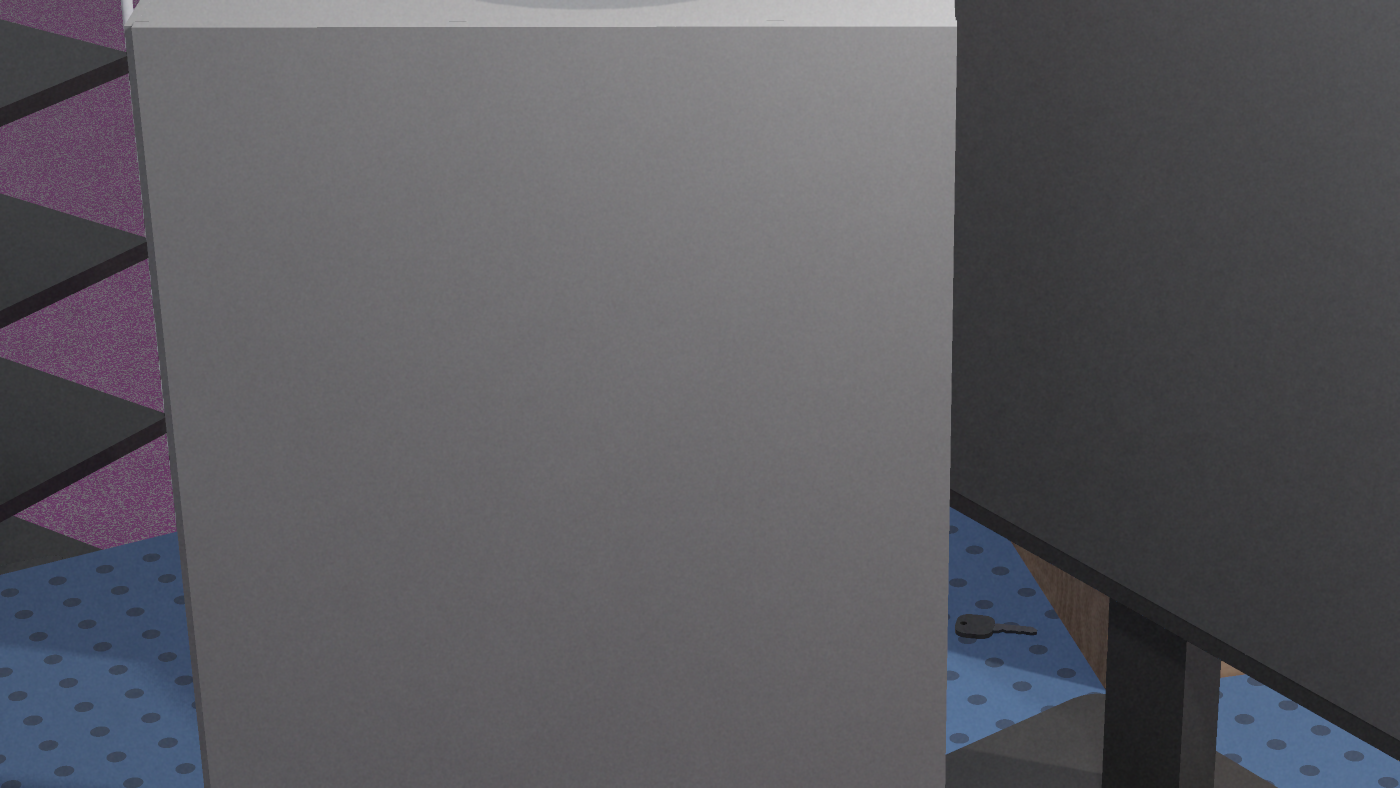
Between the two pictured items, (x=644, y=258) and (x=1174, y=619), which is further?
(x=1174, y=619)

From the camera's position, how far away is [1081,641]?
1814 mm

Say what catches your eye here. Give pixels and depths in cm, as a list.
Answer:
- key (986,627): 183.7 cm

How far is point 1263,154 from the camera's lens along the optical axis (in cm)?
142.0

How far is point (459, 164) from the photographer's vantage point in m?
1.21

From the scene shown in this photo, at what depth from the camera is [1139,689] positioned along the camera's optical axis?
1.62 m

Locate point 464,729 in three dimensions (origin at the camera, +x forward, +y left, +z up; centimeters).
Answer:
(131.8, 9.7, -13.8)

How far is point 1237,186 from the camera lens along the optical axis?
1439 mm

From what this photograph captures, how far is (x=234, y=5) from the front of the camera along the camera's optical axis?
1.21 meters

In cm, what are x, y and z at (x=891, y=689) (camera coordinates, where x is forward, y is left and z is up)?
(129.9, -7.7, -11.9)

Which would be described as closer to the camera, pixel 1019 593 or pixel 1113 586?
pixel 1113 586

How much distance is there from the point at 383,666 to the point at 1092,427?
42.6 cm

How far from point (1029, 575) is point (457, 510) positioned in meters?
0.69

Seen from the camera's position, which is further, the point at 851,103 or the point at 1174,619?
the point at 1174,619

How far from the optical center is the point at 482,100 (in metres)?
1.20

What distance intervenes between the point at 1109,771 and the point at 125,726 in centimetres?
53.8

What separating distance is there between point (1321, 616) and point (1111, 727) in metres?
0.20

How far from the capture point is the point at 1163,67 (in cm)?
145.7
